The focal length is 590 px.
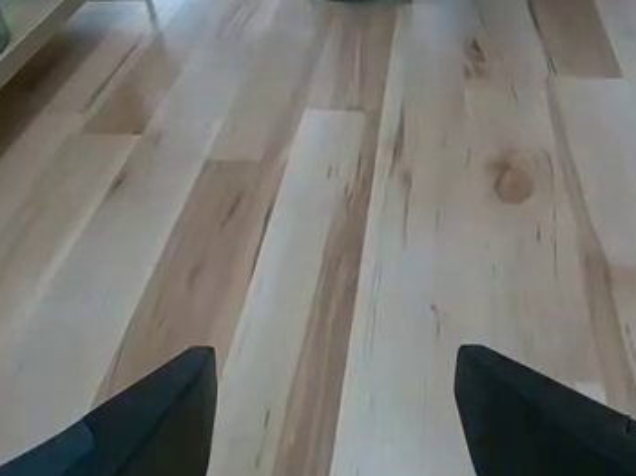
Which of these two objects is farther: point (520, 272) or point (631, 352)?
point (520, 272)

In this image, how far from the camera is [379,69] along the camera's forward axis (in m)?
0.37

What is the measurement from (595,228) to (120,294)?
20.3cm

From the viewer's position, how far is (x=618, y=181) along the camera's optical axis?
277mm

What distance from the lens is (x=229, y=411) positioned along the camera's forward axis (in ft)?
0.65

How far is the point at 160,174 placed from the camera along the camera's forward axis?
30.0cm

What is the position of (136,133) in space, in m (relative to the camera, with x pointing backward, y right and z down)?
(-0.330, -0.102, -0.059)

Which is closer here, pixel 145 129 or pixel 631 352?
pixel 631 352

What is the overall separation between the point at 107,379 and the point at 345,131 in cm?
18.0

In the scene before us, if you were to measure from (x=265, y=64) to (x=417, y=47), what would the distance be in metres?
0.10

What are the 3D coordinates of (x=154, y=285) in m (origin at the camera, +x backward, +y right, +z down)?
(-0.244, -0.069, 0.020)

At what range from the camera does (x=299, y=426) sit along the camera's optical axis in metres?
0.19

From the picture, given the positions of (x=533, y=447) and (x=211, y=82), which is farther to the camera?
(x=211, y=82)

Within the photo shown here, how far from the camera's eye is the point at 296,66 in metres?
0.38

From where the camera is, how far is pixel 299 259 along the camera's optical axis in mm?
251

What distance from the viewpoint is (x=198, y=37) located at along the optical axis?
0.41 m

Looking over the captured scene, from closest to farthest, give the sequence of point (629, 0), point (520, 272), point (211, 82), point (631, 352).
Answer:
point (631, 352), point (520, 272), point (211, 82), point (629, 0)

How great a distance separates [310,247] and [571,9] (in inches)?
11.00

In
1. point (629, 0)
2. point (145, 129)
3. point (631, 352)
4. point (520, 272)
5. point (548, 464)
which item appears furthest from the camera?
point (629, 0)

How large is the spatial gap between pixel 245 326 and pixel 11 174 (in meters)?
0.17

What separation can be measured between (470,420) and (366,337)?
12.1cm

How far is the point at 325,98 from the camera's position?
34.6 cm

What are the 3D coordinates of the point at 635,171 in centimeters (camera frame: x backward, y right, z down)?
(-28.3, 14.8, -3.1)
